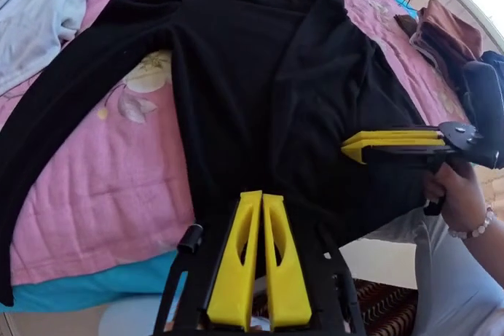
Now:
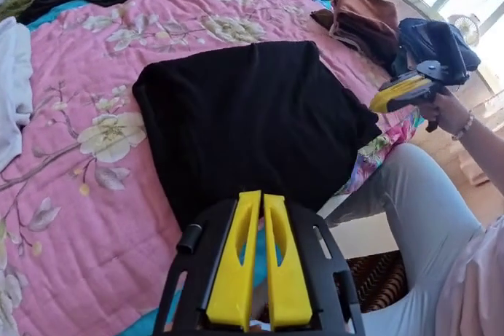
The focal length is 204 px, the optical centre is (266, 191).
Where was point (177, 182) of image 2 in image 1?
[202, 132]
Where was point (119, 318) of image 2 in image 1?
[93, 259]
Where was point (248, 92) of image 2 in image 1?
[312, 63]
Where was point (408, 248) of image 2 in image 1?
[430, 291]
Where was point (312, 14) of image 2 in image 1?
[395, 17]
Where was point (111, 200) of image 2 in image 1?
[125, 131]
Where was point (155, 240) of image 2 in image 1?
[157, 188]
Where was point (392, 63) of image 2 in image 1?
[465, 93]
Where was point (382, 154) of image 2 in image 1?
hidden
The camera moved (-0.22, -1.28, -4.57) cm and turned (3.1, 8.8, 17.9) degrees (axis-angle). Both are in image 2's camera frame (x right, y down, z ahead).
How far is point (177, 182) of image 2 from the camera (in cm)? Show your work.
In image 1: (202, 132)
Lens distortion: too large to triangulate
Depth ~ 24.5 cm
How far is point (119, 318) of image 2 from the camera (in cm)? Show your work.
In image 1: (93, 259)
Lens distortion: too large to triangulate
Depth ~ 17.9 cm
